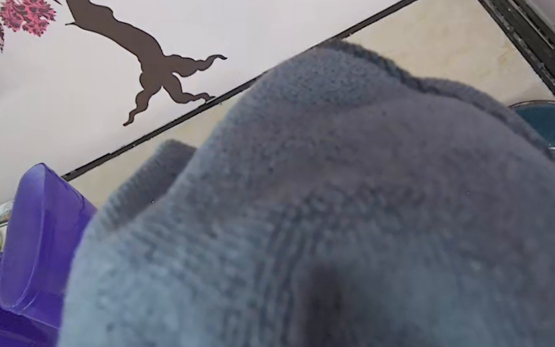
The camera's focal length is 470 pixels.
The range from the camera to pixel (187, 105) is 37 in.
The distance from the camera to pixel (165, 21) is 31 in.
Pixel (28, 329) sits 24 in from the camera.
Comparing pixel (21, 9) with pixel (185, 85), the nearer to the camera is pixel (21, 9).
